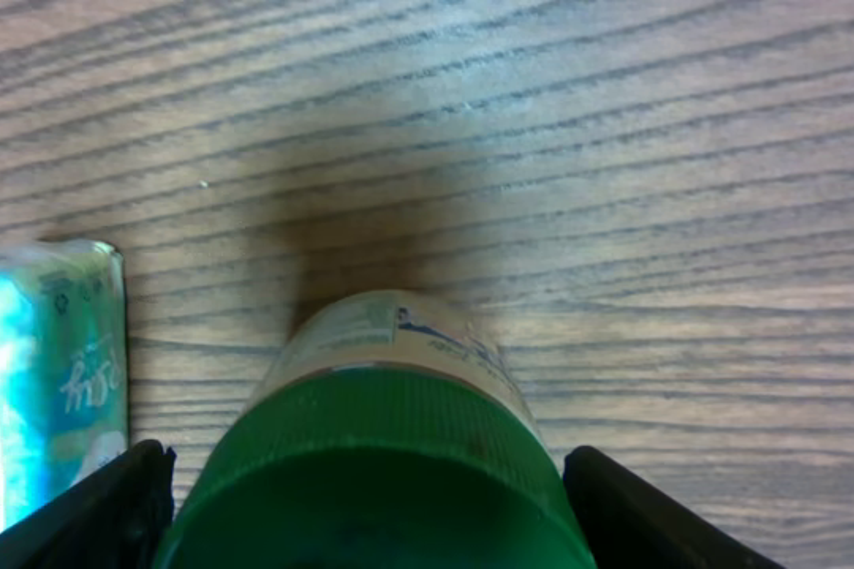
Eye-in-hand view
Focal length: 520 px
distance left right from fingers to the small teal packet at (3, 318)? 7.5 cm to the left.
What's the distance from my viewpoint to the green-lidded jar at (380, 467)? I'd estimate 6.4 cm.
In the wrist view, how should the gripper be shifted to sit in line with the green-lidded jar at (380, 467)? 0.0 cm to the right and 2.3 cm up in the gripper frame.
fingertips to the small teal packet at (3, 318), forward component along the gripper's pointing direction only? About 1.7 cm, forward only.
